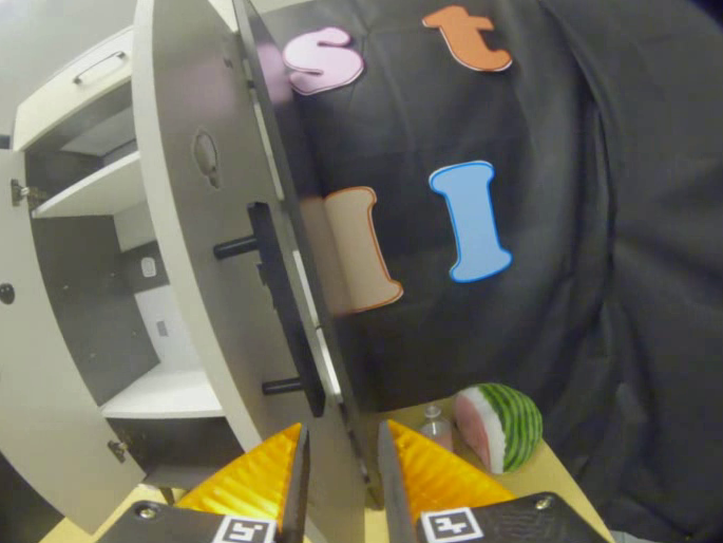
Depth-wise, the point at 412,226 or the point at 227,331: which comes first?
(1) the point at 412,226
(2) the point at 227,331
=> (2)
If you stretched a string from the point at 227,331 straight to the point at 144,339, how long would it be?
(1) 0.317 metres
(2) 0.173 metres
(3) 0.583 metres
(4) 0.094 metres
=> (3)
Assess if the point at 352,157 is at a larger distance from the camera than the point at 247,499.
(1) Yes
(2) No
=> (1)
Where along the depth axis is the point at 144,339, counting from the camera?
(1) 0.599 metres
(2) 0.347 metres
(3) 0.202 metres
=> (1)
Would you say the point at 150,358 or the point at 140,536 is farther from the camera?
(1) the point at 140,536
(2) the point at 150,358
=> (2)
